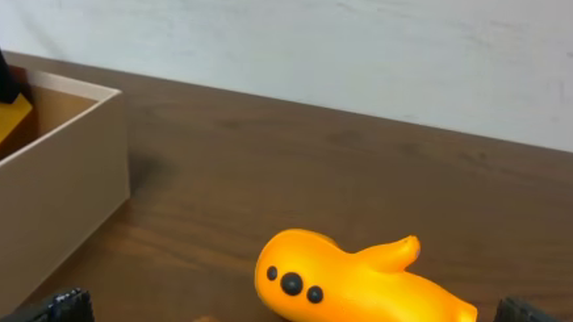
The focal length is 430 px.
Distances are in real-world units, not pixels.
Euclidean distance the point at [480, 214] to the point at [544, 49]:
25.5 cm
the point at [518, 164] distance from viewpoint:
54.6 cm
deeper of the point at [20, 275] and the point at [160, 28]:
The point at [160, 28]
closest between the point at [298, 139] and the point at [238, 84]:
The point at [298, 139]
